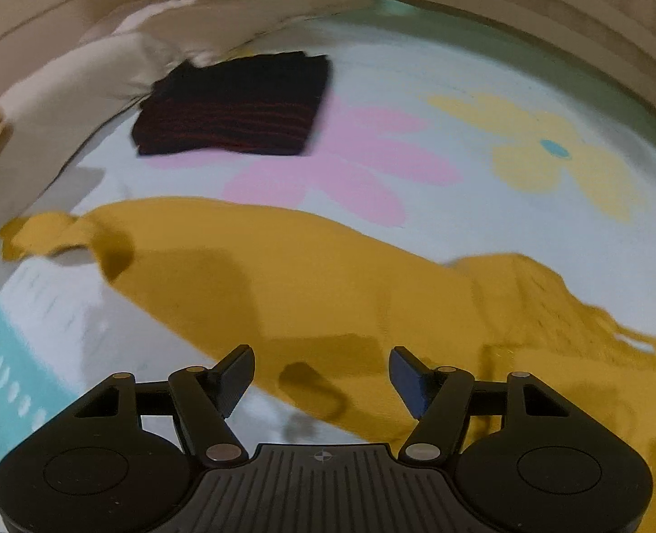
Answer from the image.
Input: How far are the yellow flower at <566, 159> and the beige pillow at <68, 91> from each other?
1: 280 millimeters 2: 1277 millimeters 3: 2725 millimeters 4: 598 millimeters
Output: 4
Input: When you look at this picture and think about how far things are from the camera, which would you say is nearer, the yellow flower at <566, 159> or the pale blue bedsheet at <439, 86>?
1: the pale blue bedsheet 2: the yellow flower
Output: 2
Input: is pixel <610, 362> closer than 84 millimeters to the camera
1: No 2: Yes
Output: 1
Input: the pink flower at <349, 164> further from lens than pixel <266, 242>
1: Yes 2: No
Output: 1
